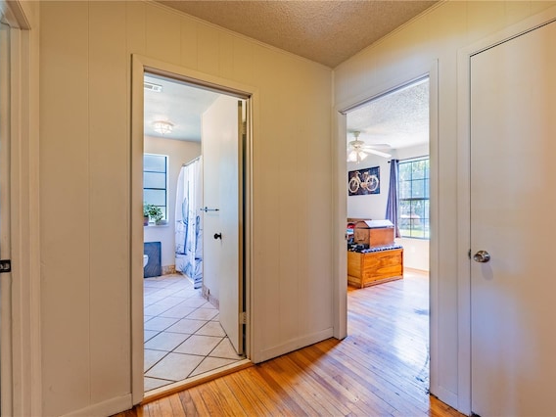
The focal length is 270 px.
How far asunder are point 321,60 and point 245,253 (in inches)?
69.8

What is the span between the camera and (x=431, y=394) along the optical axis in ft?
5.31

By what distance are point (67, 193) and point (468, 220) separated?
221 cm

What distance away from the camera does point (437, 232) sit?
1627 mm

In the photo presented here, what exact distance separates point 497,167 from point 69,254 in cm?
232

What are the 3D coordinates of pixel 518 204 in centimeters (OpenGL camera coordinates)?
(122, 2, -130)

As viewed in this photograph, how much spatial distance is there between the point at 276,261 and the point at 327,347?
87 centimetres

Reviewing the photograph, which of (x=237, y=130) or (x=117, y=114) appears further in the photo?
(x=237, y=130)

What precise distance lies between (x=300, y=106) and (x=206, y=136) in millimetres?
1465

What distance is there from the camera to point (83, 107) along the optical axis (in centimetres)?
151

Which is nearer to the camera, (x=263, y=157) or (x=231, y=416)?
(x=231, y=416)

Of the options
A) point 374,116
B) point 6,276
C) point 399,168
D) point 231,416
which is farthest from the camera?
point 399,168

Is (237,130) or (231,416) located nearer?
(231,416)

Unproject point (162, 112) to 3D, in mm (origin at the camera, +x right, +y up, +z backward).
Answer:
(-1488, 1256, -3563)

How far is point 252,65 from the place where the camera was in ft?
6.72

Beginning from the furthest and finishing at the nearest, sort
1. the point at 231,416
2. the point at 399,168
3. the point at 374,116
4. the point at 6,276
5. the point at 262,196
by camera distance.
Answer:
the point at 399,168 > the point at 374,116 > the point at 262,196 > the point at 231,416 > the point at 6,276

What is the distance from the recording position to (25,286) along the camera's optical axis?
129cm

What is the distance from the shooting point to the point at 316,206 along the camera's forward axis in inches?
92.1

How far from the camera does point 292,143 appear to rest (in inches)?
87.0

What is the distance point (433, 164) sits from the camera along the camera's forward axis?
1655 millimetres

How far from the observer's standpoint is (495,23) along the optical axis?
137cm

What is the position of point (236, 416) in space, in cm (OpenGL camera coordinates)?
(-23, -117, -151)

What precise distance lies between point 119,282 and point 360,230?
3.50 meters
